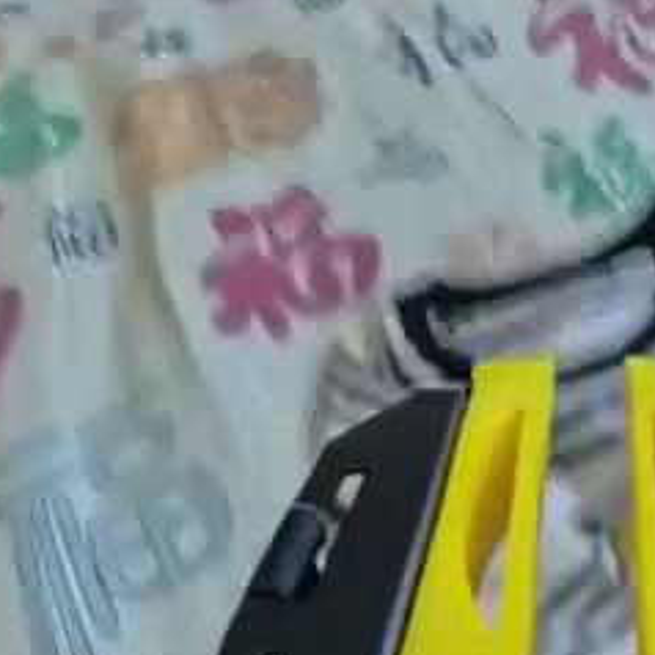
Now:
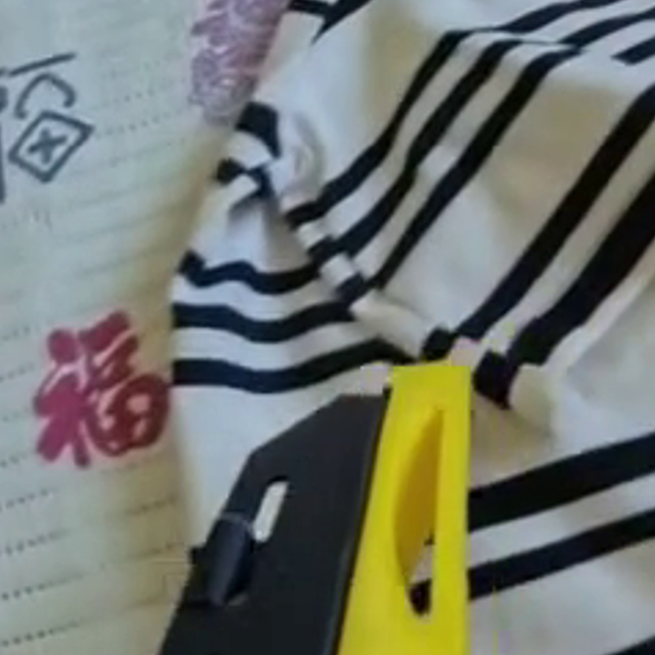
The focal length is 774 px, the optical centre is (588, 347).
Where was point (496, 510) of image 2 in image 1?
out of view
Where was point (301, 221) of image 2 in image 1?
out of view
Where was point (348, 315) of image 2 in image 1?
out of view
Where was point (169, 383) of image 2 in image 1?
out of view
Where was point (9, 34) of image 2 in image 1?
out of view
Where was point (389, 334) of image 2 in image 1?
out of view
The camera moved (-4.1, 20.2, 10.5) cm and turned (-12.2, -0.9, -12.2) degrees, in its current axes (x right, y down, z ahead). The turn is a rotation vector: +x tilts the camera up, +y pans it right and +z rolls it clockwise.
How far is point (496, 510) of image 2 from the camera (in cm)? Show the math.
Same point in image 1: out of view, so can't triangulate
Estimated depth ≈ 22.6 cm
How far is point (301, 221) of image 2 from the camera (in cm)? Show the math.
Same point in image 1: out of view, so can't triangulate
Estimated depth ≈ 24.4 cm
